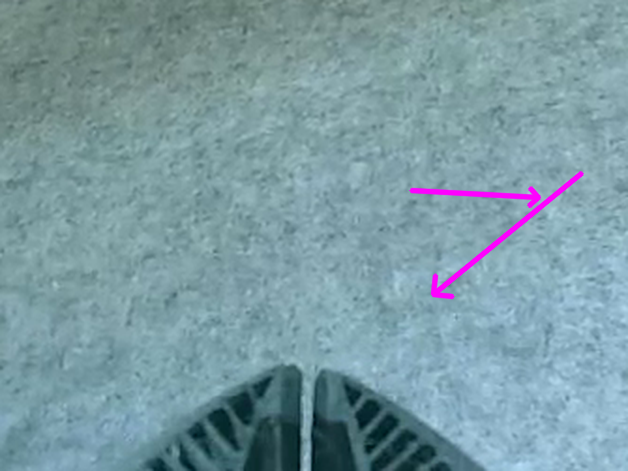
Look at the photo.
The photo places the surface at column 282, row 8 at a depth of 0.325 m.
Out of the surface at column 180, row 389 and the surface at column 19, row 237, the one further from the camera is the surface at column 19, row 237.
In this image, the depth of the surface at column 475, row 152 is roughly 0.261 m.
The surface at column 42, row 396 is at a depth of 0.257 m.
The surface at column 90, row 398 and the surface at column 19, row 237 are 0.074 m apart.
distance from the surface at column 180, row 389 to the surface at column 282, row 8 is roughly 0.156 m
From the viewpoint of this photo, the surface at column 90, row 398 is 0.251 m away.
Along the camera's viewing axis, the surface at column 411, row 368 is 0.227 m out.
